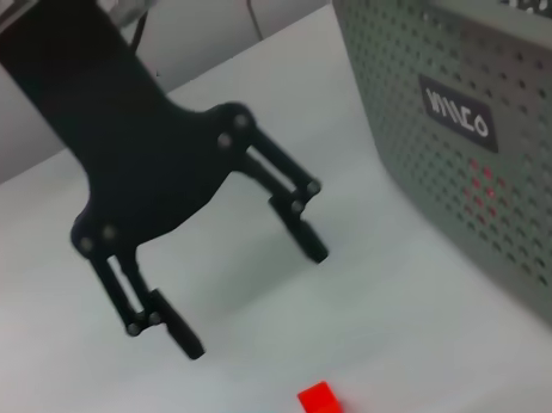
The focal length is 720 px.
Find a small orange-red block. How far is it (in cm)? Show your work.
Location: (322, 406)
Edges: (306, 411), (335, 396)
Size in the image = sqrt((335 - 306)^2 + (411 - 396)^2) = 33 px
True size ≈ 1.5 cm
Distance = focal length * true size / size in the image = 720 * 1.5 / 33 = 32.7 cm
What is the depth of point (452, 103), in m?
0.30
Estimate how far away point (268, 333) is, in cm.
39.6
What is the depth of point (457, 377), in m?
0.33
